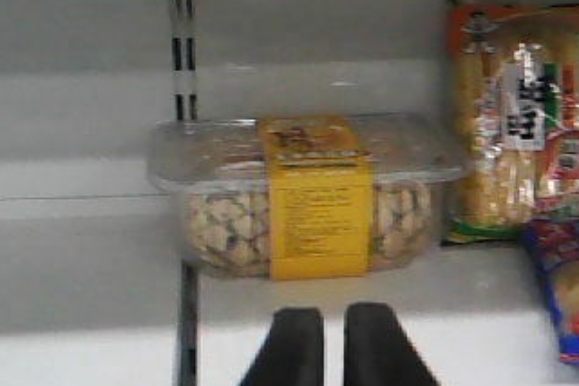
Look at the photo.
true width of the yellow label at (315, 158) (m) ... 0.072
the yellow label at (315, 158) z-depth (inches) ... 25.9
